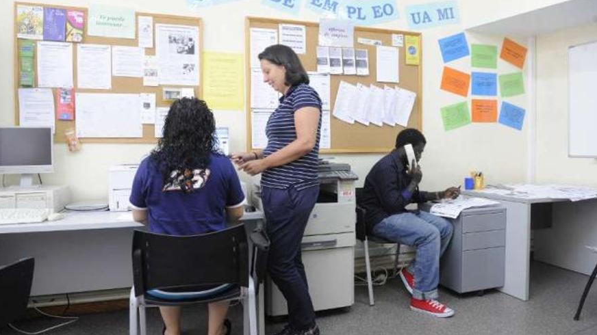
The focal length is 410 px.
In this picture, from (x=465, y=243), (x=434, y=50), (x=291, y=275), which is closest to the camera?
(x=291, y=275)

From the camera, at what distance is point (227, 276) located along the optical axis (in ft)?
4.81

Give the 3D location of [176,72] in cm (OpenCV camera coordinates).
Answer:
(-77, -61, 263)

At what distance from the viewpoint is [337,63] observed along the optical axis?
2991 mm

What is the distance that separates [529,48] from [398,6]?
1.35 meters

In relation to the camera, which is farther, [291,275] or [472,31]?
[472,31]

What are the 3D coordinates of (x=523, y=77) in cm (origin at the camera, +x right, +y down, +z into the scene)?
(199, -79, 365)

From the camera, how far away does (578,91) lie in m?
3.26

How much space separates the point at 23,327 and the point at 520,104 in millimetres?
4044

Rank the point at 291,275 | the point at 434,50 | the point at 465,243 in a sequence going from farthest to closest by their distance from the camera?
the point at 434,50
the point at 465,243
the point at 291,275

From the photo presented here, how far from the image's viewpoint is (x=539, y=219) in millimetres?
3392

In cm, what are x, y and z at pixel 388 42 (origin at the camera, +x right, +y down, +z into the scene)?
(68, -95, 313)

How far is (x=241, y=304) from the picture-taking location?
2.55m

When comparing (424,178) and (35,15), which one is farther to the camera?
(424,178)

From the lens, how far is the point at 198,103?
1.59 metres

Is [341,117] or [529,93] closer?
[341,117]

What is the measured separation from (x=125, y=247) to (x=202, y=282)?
136 cm

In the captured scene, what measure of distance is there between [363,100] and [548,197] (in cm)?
140

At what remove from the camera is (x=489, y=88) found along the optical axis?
3.52m

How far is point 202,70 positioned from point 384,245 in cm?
187

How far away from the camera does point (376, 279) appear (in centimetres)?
306

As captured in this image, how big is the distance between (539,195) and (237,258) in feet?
7.39

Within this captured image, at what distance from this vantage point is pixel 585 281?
3.08 metres
